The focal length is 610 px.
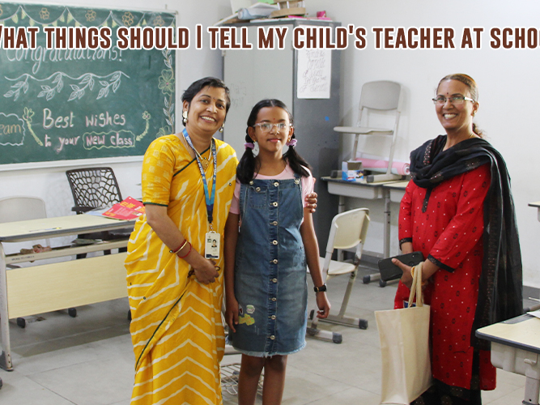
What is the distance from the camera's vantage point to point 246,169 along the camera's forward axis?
7.32 ft

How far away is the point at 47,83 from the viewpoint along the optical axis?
505cm

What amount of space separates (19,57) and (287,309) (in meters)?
3.71

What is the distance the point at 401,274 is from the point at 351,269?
170 cm

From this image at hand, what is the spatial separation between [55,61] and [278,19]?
2.04 metres

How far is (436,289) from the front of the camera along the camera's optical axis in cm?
226

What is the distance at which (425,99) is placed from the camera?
536cm

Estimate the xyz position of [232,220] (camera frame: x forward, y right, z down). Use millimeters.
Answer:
(2249, -137, 67)

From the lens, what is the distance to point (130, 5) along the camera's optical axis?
18.3 feet

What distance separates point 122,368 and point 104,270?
65 cm

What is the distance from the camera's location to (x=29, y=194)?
5.02 meters

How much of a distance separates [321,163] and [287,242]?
371 cm

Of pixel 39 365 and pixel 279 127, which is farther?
pixel 39 365

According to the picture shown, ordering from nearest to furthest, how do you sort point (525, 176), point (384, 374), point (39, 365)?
1. point (384, 374)
2. point (39, 365)
3. point (525, 176)

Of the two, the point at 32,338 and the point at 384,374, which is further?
the point at 32,338

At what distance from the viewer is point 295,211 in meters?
2.22

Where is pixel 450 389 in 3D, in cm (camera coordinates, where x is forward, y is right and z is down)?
(225, 67, 69)

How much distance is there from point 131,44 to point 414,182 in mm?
3965

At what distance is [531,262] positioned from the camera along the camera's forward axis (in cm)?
476

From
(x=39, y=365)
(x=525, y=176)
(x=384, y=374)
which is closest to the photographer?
(x=384, y=374)

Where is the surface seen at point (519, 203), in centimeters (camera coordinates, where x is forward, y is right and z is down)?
(479, 196, 1)

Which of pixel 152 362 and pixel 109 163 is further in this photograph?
pixel 109 163

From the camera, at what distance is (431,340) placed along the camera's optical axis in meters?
2.30
